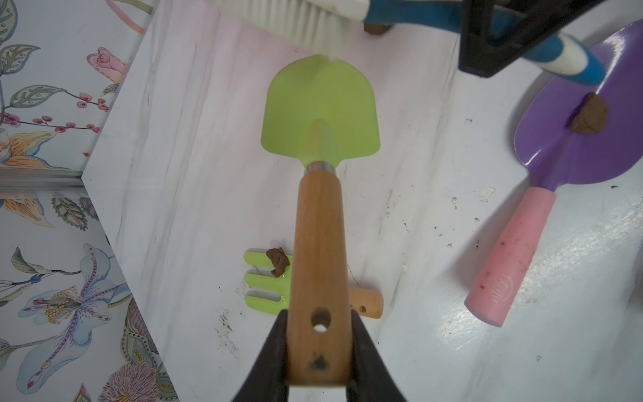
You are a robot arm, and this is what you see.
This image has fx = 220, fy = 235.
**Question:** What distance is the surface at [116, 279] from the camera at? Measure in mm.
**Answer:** 475

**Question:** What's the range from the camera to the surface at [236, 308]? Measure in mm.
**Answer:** 313

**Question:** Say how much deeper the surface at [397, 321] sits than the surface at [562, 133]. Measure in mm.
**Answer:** 55

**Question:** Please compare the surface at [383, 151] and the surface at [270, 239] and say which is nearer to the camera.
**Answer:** surface at [383, 151]

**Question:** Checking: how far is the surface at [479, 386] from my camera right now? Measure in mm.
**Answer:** 199

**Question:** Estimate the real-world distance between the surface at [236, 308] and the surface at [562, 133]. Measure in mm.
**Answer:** 382

